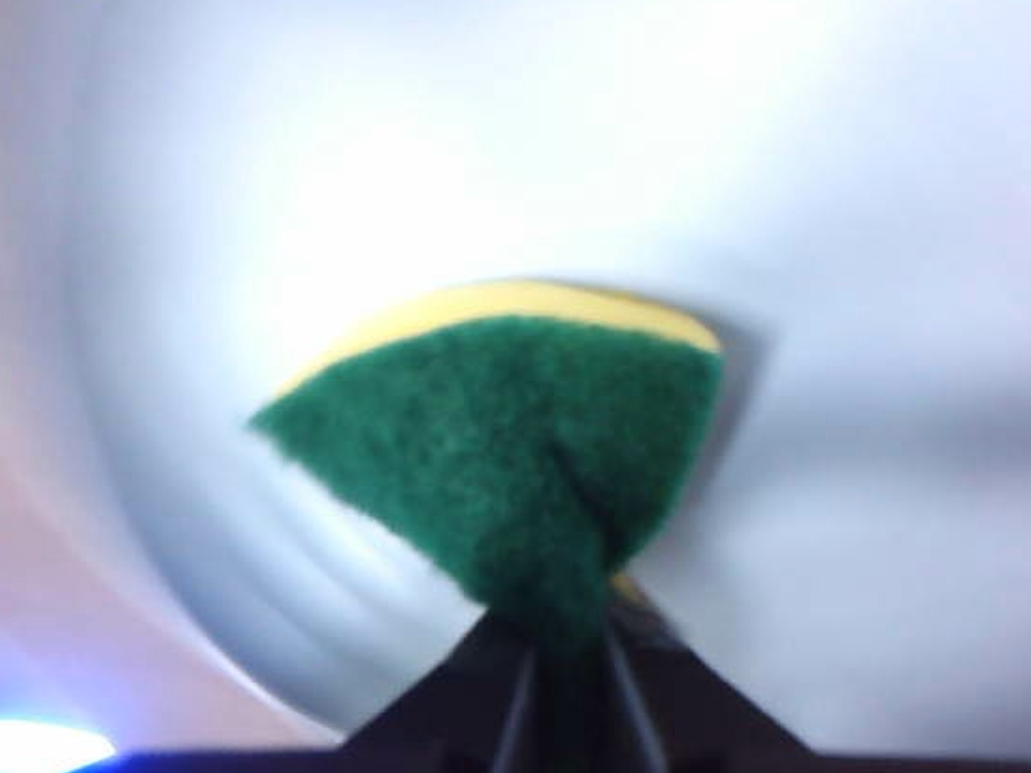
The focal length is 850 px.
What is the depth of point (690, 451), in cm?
14.6
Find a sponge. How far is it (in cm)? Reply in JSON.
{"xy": [513, 425], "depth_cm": 13.4}
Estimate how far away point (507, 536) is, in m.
0.126
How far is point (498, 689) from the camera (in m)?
0.091
